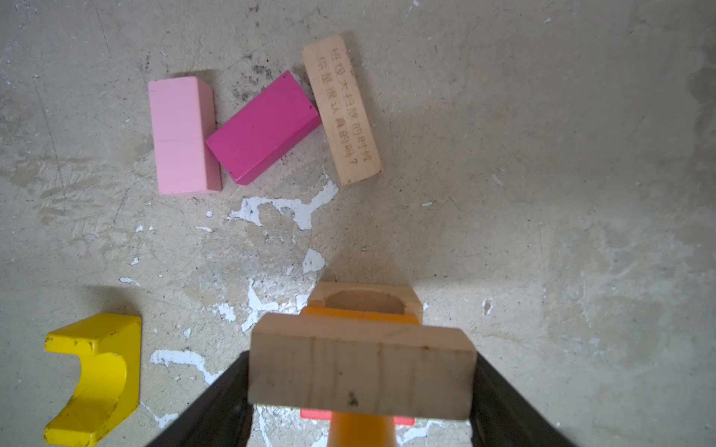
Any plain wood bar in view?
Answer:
Yes.
